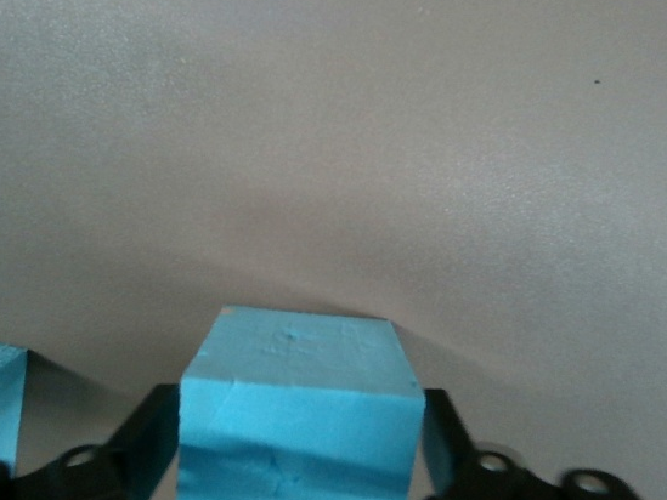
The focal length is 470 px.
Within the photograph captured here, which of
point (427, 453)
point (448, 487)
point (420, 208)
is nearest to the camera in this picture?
point (448, 487)

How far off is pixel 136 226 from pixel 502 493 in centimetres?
13.7

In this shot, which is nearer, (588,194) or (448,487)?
(448,487)

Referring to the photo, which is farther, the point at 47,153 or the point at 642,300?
the point at 642,300

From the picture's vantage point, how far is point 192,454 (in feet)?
0.39

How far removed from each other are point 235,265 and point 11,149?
85mm

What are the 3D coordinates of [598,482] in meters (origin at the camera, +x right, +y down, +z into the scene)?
(0.056, 0.049, 0.099)

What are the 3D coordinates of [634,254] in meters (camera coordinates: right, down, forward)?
(0.115, 0.002, 0.179)

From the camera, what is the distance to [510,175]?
16.9 cm

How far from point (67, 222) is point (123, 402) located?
0.07 m

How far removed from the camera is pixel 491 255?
6.89 inches

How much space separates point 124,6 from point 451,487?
6.56 inches

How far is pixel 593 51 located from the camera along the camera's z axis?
6.38 inches

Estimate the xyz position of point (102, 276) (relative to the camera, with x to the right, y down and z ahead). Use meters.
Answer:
(-0.083, 0.009, 0.168)

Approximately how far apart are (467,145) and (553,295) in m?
0.07

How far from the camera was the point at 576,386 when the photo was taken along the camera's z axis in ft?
0.62

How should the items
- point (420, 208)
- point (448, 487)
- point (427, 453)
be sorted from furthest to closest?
1. point (420, 208)
2. point (427, 453)
3. point (448, 487)

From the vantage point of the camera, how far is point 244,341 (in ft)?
0.47

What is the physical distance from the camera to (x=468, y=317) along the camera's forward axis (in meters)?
0.18

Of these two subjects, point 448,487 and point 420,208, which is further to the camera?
point 420,208

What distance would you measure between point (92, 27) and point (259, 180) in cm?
7.3

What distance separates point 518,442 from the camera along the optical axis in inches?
7.56

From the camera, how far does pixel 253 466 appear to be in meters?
0.12
